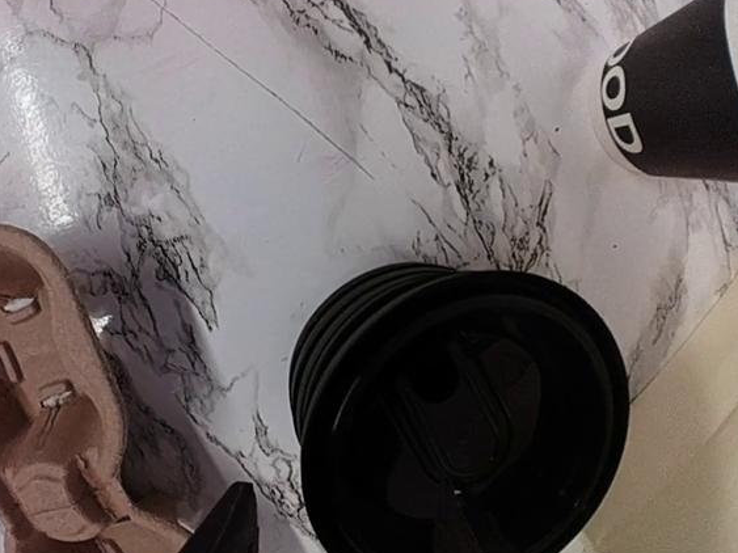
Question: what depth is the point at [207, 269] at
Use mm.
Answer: Approx. 168 mm

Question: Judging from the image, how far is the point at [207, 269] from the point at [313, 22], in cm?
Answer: Approx. 10.8 cm

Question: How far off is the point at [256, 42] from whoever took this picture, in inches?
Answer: Approx. 6.3 in

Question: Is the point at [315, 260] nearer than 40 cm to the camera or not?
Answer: Yes

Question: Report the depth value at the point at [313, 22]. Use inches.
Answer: Approx. 6.4 in

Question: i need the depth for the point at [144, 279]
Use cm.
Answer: Approx. 16.4 cm

